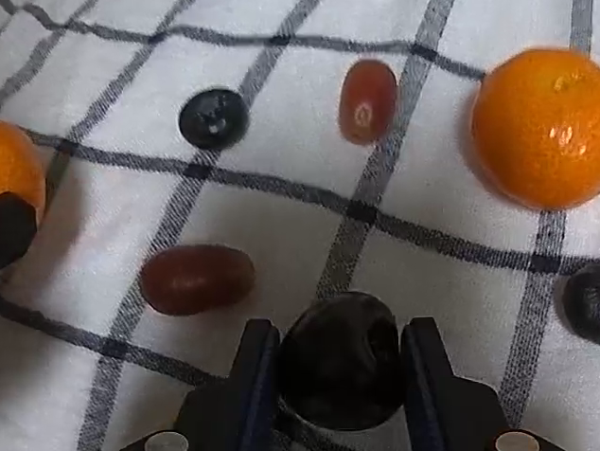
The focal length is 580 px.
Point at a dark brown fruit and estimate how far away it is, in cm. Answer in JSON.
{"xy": [181, 280], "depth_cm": 14.9}
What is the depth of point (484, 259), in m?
0.155
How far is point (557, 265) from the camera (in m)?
0.150
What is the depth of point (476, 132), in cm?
15.6
